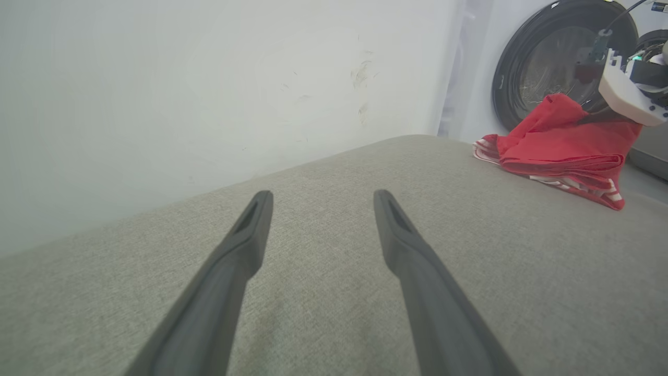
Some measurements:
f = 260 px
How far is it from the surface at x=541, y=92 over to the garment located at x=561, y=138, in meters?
Somewhere around 0.688 m.
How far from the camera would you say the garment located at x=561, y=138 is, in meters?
0.350 m, roughly.
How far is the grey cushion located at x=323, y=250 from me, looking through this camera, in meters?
About 0.208 m.
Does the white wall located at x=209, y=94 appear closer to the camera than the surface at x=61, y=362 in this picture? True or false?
False
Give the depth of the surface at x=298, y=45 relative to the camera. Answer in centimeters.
Approximately 53.0 cm.
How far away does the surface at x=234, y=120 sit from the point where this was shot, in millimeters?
494 mm or so.
